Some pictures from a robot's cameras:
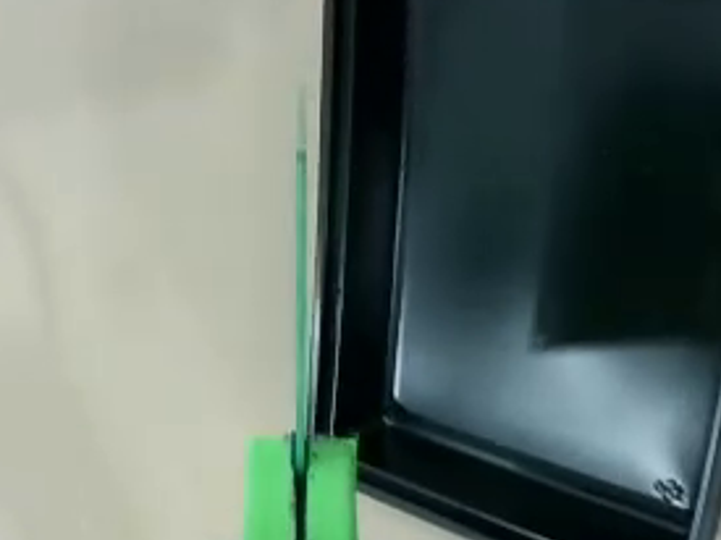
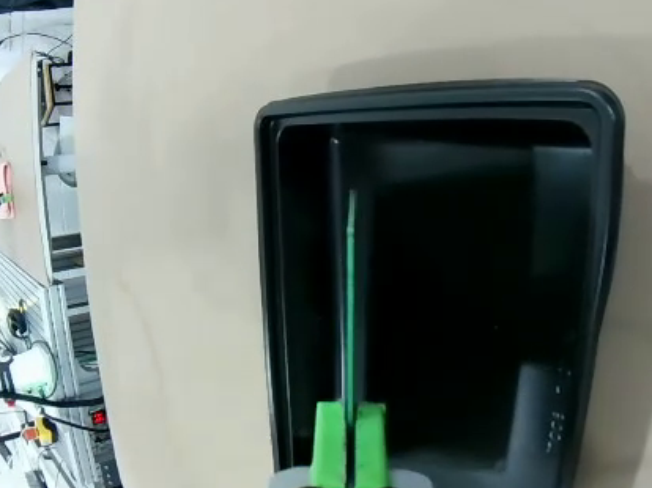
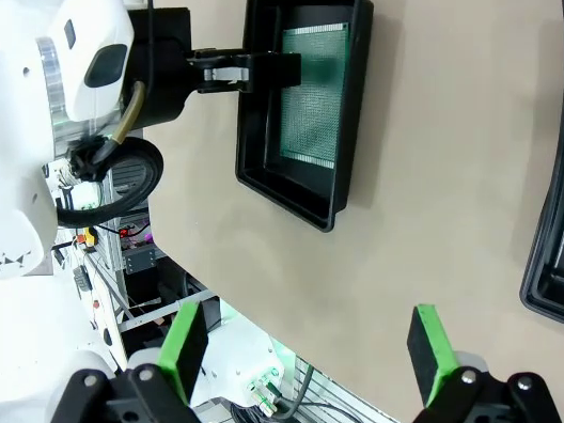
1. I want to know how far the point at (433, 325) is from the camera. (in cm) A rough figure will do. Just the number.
11
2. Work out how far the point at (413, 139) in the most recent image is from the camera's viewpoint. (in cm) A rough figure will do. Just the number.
26
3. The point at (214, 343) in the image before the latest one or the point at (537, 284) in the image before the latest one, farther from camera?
point at (214, 343) in the image before the latest one
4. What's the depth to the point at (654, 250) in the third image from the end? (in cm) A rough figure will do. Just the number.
25
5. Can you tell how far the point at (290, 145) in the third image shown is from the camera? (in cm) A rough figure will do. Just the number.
35
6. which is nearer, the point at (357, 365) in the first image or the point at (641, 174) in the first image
point at (641, 174) in the first image
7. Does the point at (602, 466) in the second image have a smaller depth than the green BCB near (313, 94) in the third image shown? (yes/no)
yes
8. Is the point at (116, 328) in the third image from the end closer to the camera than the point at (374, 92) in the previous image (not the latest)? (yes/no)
no
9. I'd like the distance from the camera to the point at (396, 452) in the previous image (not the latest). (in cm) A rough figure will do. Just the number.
21
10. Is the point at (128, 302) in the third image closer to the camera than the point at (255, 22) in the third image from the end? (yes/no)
no
